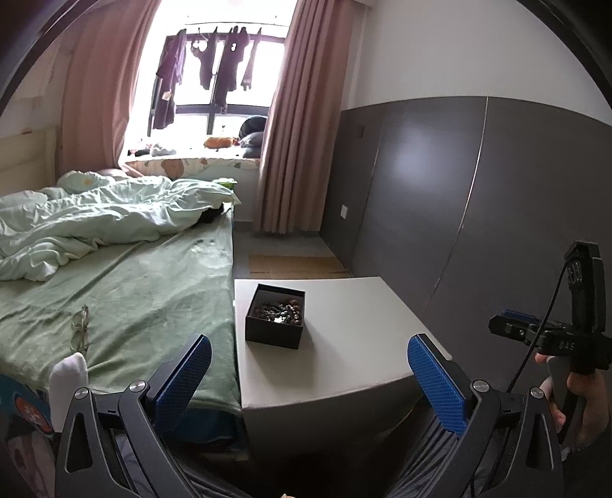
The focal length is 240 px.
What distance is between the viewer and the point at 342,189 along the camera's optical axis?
5.622ft

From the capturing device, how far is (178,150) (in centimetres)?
189.0

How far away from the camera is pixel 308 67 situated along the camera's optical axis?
132.4 centimetres

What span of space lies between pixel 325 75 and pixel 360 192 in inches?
41.56

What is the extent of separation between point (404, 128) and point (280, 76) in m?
1.06

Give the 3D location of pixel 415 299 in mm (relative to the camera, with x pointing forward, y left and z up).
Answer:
(995, -498, -151)

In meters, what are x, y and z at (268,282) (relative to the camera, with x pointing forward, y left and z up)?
(0.603, 0.100, -0.040)

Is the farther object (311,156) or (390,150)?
(311,156)

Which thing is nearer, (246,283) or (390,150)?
(246,283)

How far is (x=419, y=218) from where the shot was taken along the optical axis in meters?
0.98

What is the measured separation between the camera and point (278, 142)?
5.241 ft

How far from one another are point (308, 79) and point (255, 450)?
6.896 feet

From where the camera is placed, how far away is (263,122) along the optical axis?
1765 millimetres

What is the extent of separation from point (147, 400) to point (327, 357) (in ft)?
1.26

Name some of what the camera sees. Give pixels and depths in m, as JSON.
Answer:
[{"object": "bed", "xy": [126, 291], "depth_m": 0.444}, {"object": "black box", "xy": [275, 321], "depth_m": 0.427}]

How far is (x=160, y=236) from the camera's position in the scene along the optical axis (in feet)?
2.37

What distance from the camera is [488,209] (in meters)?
0.62

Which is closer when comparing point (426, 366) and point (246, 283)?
point (426, 366)
